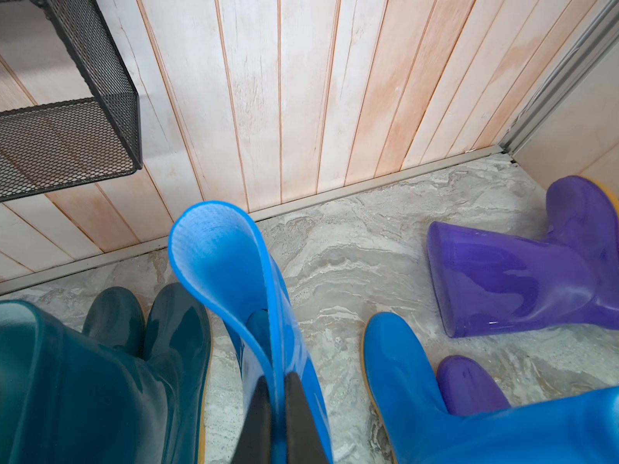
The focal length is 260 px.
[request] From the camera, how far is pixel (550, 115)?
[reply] I'd estimate 59.8 cm.
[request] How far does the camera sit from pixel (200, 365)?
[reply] The depth is 31.8 cm.
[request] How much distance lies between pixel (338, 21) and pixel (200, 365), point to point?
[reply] Just about 43.5 cm.
